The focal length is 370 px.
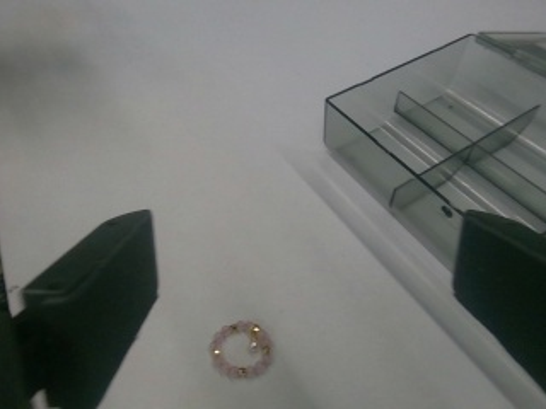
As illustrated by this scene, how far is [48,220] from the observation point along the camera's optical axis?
0.722 ft

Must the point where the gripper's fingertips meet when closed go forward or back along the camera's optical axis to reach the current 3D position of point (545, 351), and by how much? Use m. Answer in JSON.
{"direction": "back", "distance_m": 0.039}

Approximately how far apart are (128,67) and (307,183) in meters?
0.201

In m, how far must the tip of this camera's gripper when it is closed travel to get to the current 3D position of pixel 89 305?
0.063

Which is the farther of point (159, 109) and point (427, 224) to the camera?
point (159, 109)

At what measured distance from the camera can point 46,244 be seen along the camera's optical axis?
0.209 metres

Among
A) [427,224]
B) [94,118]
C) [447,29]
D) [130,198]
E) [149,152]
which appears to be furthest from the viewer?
[447,29]

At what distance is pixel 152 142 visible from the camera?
259 millimetres

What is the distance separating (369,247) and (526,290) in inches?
4.97

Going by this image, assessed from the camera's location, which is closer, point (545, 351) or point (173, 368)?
point (545, 351)

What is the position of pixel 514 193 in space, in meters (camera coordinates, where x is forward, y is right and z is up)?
(0.212, 0.137, 0.006)

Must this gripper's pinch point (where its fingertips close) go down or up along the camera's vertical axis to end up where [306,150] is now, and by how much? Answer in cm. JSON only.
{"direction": "up", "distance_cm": 4.3}

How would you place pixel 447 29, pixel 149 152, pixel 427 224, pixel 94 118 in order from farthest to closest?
1. pixel 447 29
2. pixel 94 118
3. pixel 149 152
4. pixel 427 224

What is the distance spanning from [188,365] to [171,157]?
0.447 ft

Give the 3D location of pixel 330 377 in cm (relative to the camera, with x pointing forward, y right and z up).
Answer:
(16.3, 2.5, -7.6)

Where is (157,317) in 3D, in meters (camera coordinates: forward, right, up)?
(0.182, -0.057, -0.056)

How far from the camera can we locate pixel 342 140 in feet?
0.713

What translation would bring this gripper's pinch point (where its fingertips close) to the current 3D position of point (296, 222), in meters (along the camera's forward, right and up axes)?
(0.102, 0.007, -0.004)

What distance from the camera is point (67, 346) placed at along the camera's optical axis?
60mm

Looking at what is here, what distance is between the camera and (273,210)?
0.220m

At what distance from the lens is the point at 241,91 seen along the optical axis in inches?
11.52

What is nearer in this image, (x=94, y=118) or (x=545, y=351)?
(x=545, y=351)

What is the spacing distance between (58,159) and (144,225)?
20.5cm

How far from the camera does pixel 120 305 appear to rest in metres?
0.076

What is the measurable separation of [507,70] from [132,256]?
259mm

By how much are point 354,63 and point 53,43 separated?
0.925 ft

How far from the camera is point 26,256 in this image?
0.672 ft
